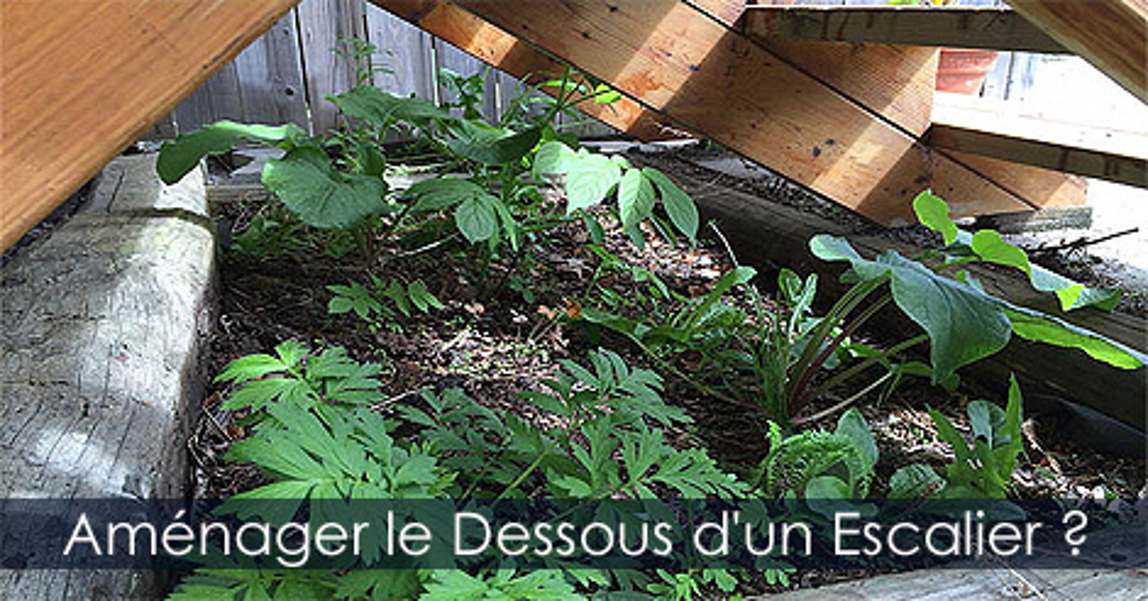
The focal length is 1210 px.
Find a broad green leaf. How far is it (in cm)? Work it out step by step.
Pixel: (931, 306)
Opposite edges: (819, 235), (1002, 348)
Size in pixels = √((1002 − 819)² + (348 − 235)²) = 215 px
True size ≈ 24.0 cm
Depth = focal length × true size / size in pixels = 1210 × 24.0 / 215 = 135.1 cm
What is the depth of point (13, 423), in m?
1.192
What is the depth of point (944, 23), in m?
1.755
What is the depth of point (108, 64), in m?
0.923
